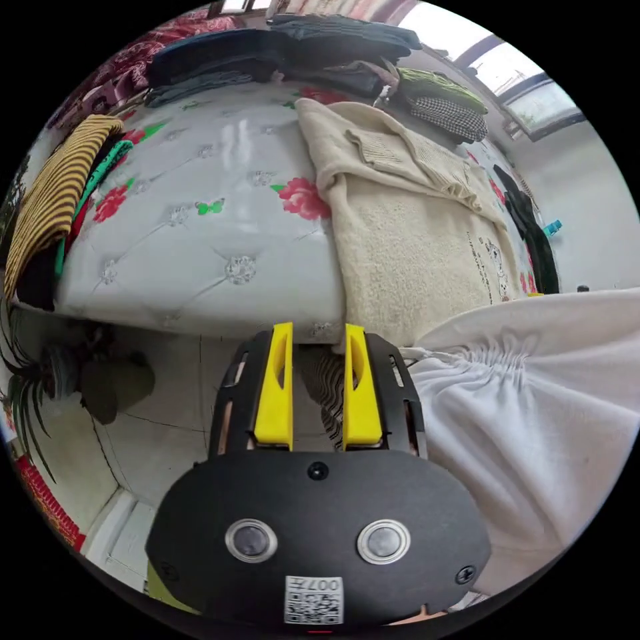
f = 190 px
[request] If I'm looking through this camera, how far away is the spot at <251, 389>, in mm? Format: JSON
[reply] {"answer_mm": 76}
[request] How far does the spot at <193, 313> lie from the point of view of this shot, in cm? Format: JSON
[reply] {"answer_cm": 20.0}
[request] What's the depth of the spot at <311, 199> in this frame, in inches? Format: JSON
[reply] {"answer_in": 9.3}
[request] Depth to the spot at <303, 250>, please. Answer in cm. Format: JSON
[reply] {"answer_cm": 22.6}
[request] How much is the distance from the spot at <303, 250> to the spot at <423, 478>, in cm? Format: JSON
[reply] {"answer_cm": 24.1}
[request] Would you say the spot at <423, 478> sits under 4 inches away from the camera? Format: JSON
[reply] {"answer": true}
